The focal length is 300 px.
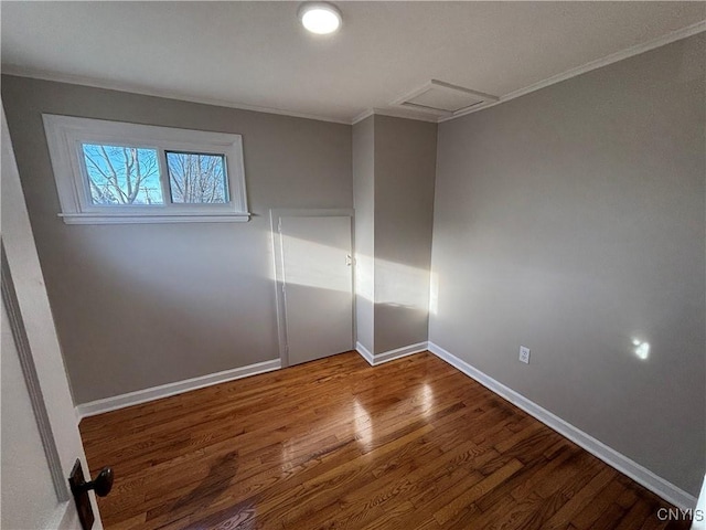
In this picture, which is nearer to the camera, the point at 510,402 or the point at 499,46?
the point at 499,46

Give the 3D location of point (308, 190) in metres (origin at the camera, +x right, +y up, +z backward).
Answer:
(-0.39, 0.65, -2.60)

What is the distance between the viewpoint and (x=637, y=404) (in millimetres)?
1626

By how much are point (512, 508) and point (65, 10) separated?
2.97m

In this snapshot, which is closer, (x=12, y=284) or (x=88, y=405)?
(x=12, y=284)

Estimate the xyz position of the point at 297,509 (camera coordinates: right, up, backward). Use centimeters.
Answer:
(-28, -123, -151)

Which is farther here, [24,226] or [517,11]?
[517,11]

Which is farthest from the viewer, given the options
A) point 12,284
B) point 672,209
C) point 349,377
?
point 349,377

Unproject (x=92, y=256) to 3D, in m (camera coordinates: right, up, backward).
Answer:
(-1.74, 0.06, -2.01)

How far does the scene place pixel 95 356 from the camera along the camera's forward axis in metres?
2.13

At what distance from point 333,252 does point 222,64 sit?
160 centimetres

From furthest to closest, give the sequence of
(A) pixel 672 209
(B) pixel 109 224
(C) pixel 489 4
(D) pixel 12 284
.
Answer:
(B) pixel 109 224
(A) pixel 672 209
(C) pixel 489 4
(D) pixel 12 284

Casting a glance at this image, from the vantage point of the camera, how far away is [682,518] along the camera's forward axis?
4.79 ft

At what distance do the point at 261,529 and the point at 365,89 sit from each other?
2.52m

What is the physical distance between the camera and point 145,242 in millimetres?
2119

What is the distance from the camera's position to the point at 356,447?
188cm

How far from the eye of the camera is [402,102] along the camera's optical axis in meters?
2.19

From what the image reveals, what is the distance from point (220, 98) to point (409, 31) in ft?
4.80

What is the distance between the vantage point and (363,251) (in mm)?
2779

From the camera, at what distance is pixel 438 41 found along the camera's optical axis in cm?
142

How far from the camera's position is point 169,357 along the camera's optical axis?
234cm

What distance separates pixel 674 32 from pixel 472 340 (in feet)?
7.00

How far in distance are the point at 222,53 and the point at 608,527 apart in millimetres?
2976
